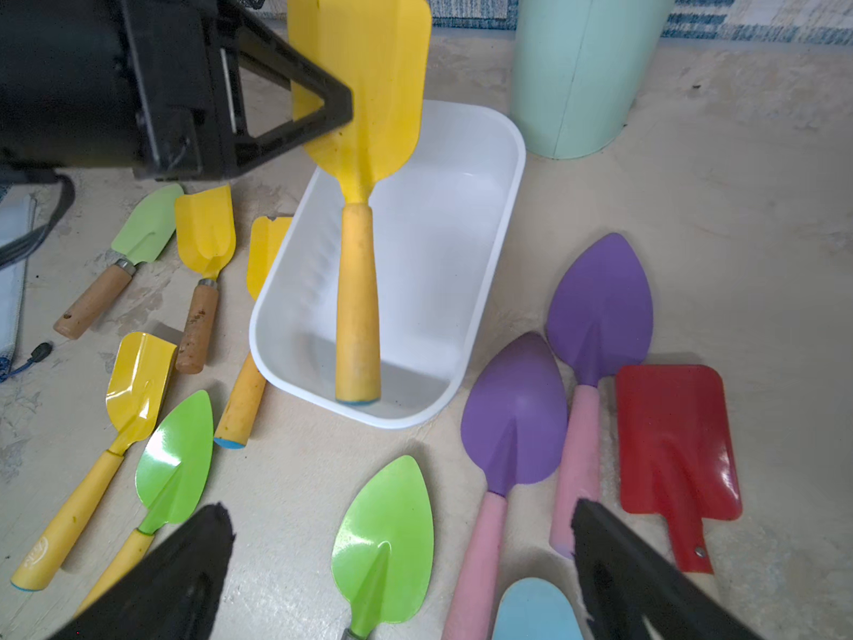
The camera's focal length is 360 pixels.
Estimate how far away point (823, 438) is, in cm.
23.9
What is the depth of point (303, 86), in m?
0.189
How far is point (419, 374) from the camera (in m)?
0.307
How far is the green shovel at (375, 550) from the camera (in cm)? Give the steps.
Physical span: about 7.4 cm
Edge pixels: (333, 550), (433, 550)
Apparent span = 433 - 333 = 100 px
Depth = focal length * physical span / apparent span = 360 * 7.4 / 100 = 26.6 cm
